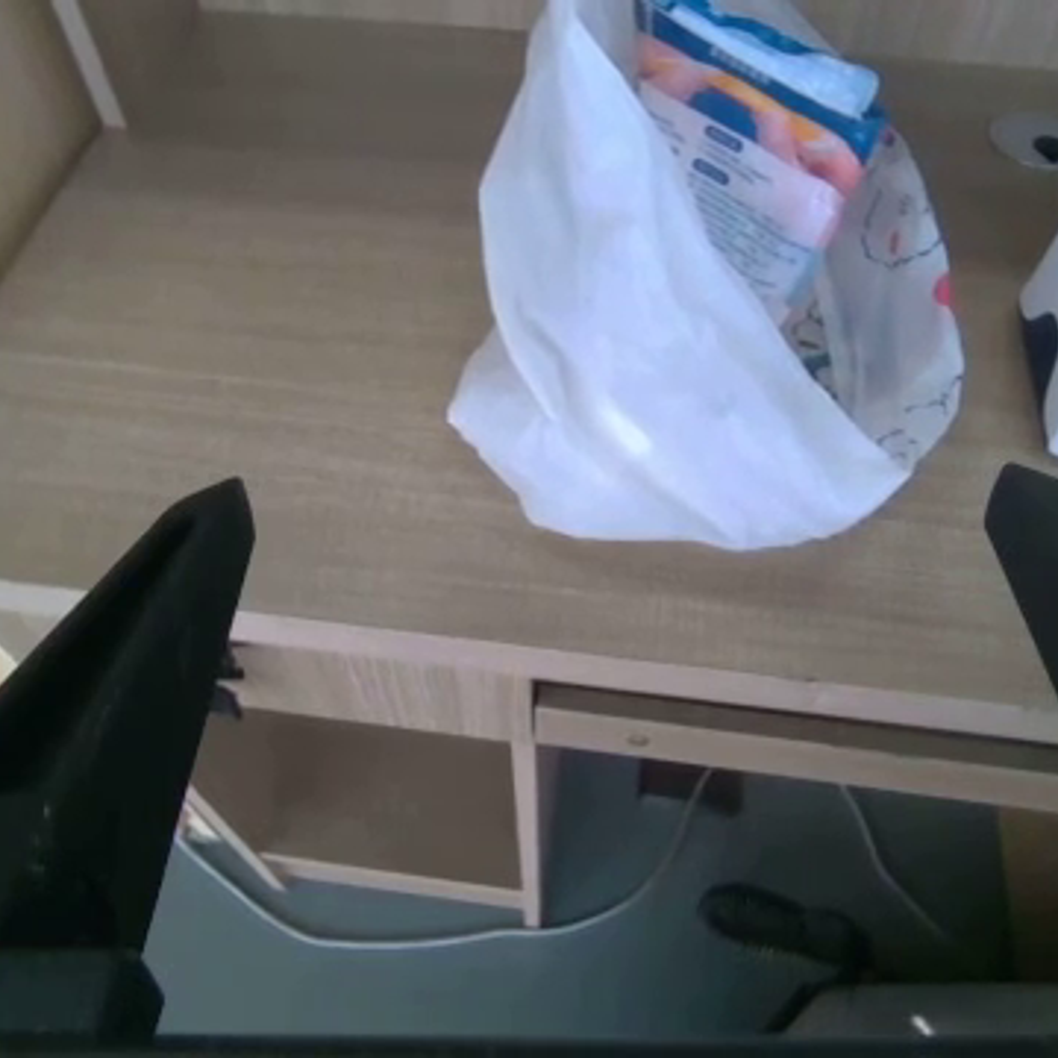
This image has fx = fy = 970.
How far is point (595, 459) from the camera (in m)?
0.385
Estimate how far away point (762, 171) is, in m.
0.421
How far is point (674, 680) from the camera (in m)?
0.396
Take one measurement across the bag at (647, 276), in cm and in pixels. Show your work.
Physical span: about 21.1 cm
Endpoints: (483, 254), (952, 318)
Apparent span = sqrt((952 - 483)^2 + (318 - 254)^2) = 473 px
